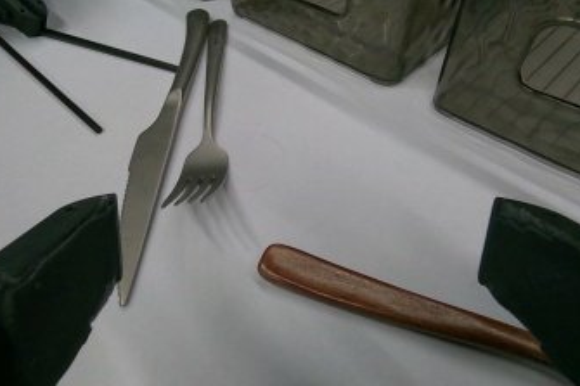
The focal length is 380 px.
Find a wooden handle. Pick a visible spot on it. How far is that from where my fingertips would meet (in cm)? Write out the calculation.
Where the fingertips would meet: at (290, 200), depth ≈ 11.2 cm
Wooden handle: at (397, 303), depth ≈ 13.2 cm
Ahead = object depth − fingertip depth = 13.2 − 11.2 = 2.0 cm
Right of the fingertips ≈ 3.9 cm
Down from the fingertips ≈ 3.8 cm
Total distance = √(ahead² + right² + down²) = √(2.0² + 3.9² + 3.8²) = 5.8 cm
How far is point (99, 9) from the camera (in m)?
0.324
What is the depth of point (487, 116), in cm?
18.0
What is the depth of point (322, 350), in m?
0.130
